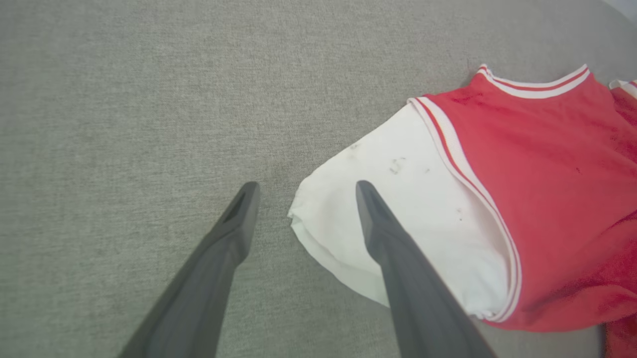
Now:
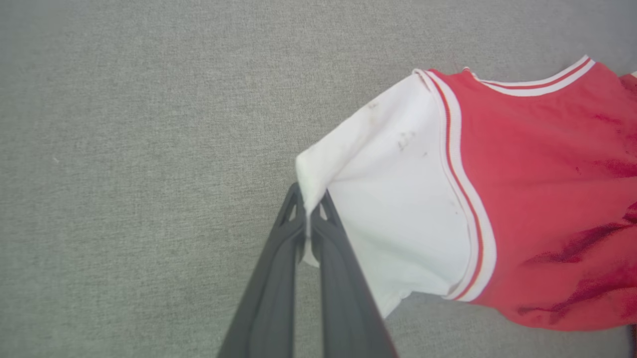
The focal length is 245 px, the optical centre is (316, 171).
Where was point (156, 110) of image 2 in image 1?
[91, 87]
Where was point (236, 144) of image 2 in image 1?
[183, 128]
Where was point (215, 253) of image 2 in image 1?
[151, 254]
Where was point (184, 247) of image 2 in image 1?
[114, 246]
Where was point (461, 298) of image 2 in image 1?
hidden
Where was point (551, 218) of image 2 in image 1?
[524, 213]
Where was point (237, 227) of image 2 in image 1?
[179, 223]
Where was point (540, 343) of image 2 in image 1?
[515, 346]
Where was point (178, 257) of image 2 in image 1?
[106, 258]
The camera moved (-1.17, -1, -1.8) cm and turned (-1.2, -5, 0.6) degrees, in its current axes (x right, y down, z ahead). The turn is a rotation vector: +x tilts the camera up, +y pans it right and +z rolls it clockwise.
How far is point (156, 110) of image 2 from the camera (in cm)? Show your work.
In image 1: (91, 87)
Lens distortion: too large to triangulate
Depth ≈ 17.9 cm
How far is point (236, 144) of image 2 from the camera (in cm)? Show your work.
In image 1: (183, 128)
Lens distortion: small
With the camera's turn undone = (183, 128) rotated by (1.2, 5, -0.6) degrees = (209, 126)
Disparity in x = 209 - 236 = -27 px
Pixels from centre = 209 - 316 = -107 px
Depth = (focal length * move right - pixels from centre * move ahead) / disparity = (245 * (-1.17) - (-107) * (-1.8)) / (-27) = (-286.65 - 192.6) / (-27) = -479.25 / (-27) = 17.8 cm
